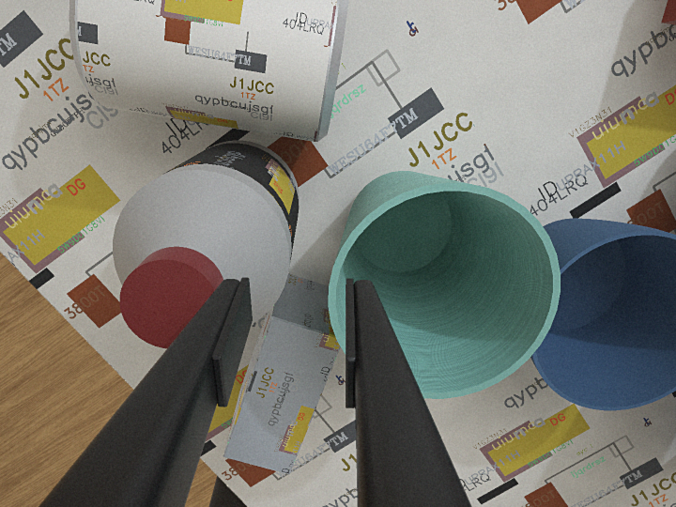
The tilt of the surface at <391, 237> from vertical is 90°.
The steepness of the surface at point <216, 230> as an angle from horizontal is 55°.
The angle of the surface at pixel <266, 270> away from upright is 35°.
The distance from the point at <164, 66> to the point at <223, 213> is 76 millimeters.
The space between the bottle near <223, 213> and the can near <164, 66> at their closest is 10 millimeters.
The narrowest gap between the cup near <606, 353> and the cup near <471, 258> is 21 millimeters.
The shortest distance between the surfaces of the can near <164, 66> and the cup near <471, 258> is 35 millimeters.
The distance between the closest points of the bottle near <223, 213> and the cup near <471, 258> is 17 millimeters.
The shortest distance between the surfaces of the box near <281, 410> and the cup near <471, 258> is 16 millimeters.
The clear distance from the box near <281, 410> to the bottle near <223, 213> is 15 millimeters.
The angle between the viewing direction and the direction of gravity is 18°.
